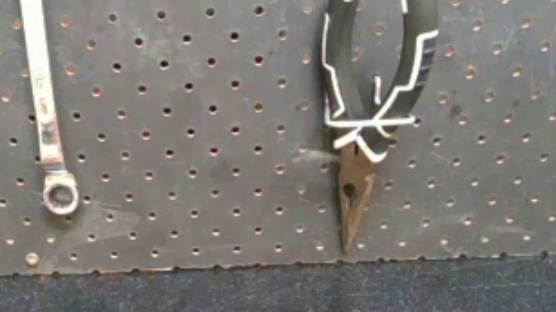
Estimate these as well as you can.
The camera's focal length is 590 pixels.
**distance from camera to the point at (357, 269)?**
Roughly 37.7 cm

**Measure the straight-line distance from the point at (37, 111) to the point at (105, 117).**
Roughly 3.9 cm

**At what distance from the camera does the point at (37, 111) appear?**
Roughly 30.7 cm

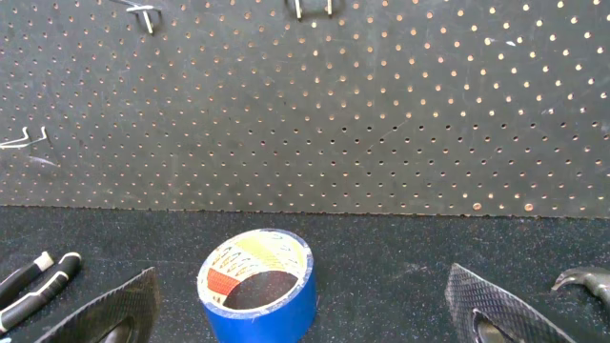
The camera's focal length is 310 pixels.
**distance from camera to the point at (121, 100)?**
Roughly 35.2 cm

**Measure the straight-line distance from the point at (410, 150) to the point at (121, 100).**
Roughly 32.4 cm

**At what distance from the camera does the point at (410, 150) appear?**
Roughly 32.2 cm

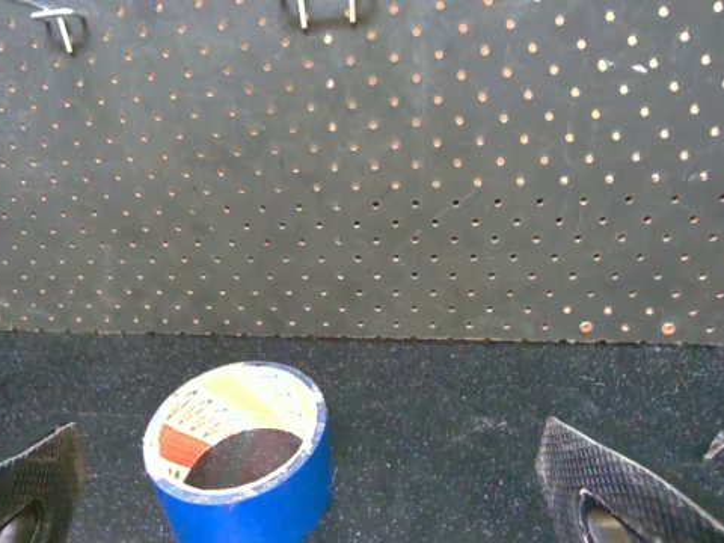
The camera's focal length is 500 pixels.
**distance from camera to the point at (592, 134)?**
Roughly 30.1 cm

**Measure the straight-line distance from the point at (471, 513) to the point at (266, 344).**
Roughly 18.5 cm

**At what distance from the camera does the point at (294, 91) appear?**
Roughly 29.9 cm

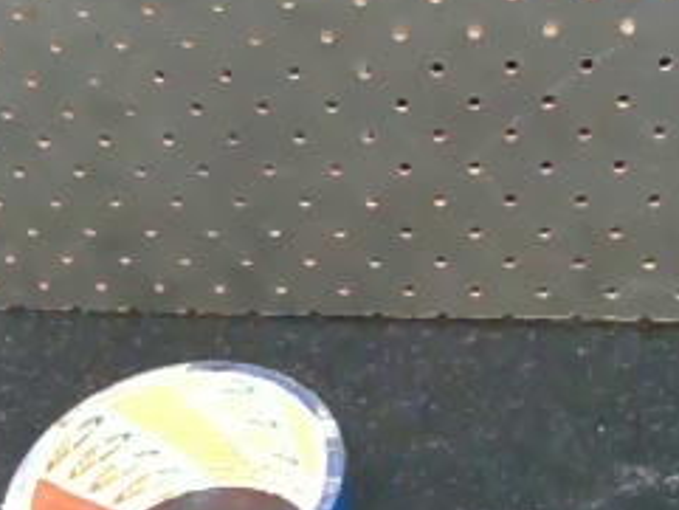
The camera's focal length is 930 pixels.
**distance from camera to the point at (331, 311)?**
Roughly 37.7 cm

**Measure the straight-line distance from the point at (331, 311) to the point at (204, 314).**
Roughly 5.4 cm

**At what distance from the camera does the point at (322, 486) appear?**
Roughly 24.3 cm

